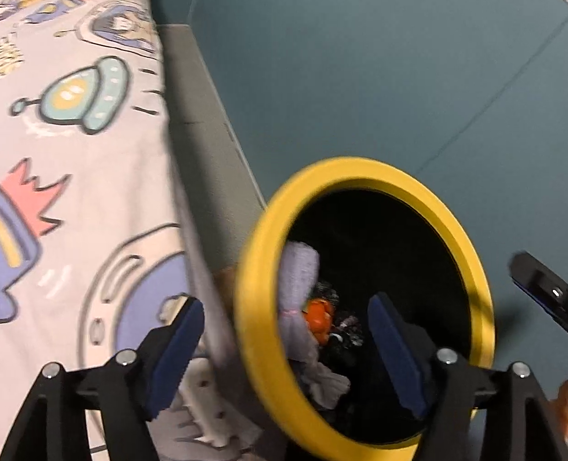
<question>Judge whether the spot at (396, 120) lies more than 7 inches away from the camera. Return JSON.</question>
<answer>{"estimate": true}</answer>
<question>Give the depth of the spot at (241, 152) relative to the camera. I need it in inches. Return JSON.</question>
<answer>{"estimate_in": 36.1}</answer>
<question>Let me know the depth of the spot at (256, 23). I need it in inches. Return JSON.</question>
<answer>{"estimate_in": 26.5}</answer>
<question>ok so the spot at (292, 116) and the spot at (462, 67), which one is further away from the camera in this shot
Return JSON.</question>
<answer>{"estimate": "spot at (292, 116)"}</answer>
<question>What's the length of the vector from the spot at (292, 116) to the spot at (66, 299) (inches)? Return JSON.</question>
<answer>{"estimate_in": 23.9}</answer>
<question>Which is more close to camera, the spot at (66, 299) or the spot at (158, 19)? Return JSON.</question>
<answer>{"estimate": "spot at (66, 299)"}</answer>
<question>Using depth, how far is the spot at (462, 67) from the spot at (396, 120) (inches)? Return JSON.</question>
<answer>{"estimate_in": 5.8}</answer>
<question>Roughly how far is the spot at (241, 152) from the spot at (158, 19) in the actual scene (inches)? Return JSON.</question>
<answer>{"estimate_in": 42.4}</answer>
